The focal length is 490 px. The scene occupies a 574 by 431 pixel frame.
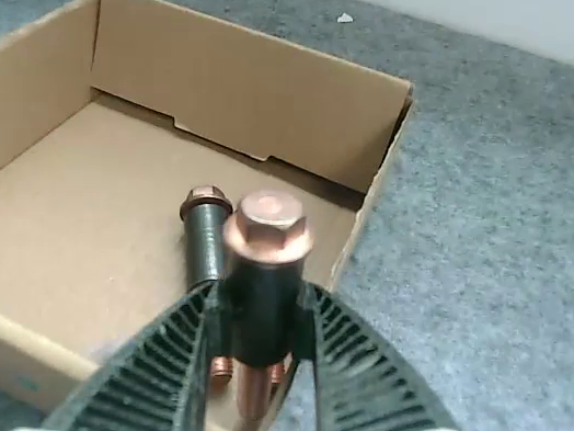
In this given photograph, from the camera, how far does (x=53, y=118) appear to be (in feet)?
0.751

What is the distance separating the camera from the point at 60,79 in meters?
0.225

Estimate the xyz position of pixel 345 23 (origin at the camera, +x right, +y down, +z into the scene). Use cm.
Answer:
(3.8, -12.6, 32.0)

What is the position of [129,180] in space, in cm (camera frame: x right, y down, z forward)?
(-6.9, -1.5, 21.7)

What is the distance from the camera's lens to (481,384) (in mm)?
175

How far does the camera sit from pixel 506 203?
0.230 metres

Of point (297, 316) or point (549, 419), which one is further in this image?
point (549, 419)

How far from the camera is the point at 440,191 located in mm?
231

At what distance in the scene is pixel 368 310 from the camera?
18.9cm

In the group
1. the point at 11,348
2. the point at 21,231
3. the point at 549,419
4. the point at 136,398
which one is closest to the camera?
the point at 136,398

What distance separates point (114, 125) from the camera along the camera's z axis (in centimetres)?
23.8

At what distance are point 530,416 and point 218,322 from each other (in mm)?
120

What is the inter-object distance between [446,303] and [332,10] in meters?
0.221

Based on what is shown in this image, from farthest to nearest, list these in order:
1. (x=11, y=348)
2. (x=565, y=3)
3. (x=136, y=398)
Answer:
(x=565, y=3)
(x=11, y=348)
(x=136, y=398)

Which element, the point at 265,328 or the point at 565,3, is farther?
the point at 565,3

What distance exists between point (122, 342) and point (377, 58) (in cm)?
21.8

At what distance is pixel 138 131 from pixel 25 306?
0.318 feet

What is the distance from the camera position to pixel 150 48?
0.225m

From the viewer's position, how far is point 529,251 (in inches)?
8.40

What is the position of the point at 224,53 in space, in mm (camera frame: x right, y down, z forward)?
(-27, -70, 213)

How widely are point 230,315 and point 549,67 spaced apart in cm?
28.3

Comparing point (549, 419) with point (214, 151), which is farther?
point (214, 151)

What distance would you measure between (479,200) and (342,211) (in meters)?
0.067
